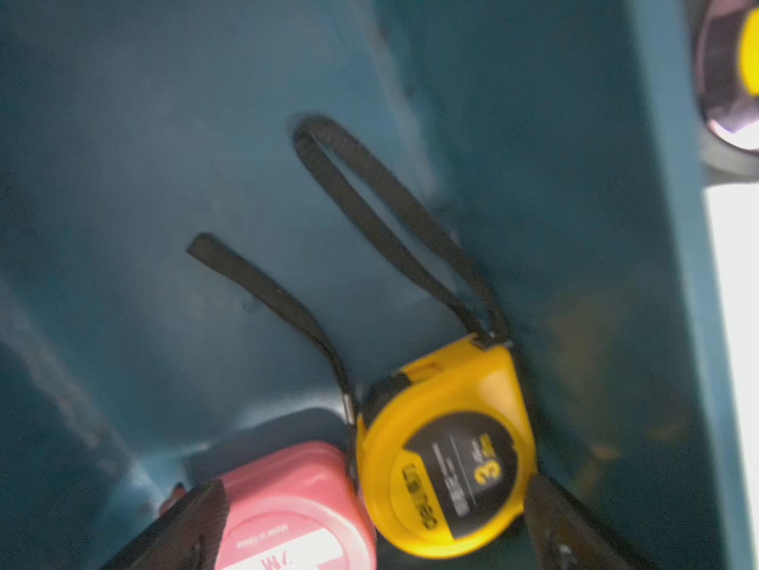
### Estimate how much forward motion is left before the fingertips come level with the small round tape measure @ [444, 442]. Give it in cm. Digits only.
0.9

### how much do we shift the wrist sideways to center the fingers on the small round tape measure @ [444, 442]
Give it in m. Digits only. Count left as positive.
-0.030

